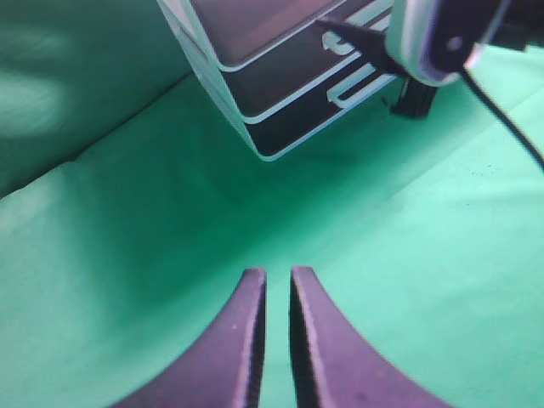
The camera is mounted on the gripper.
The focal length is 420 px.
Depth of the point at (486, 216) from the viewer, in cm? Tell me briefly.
Somewhere near 51.0 cm.
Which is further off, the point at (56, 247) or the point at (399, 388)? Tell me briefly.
The point at (56, 247) is farther.
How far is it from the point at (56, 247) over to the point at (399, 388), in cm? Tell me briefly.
It's about 64.8 cm.
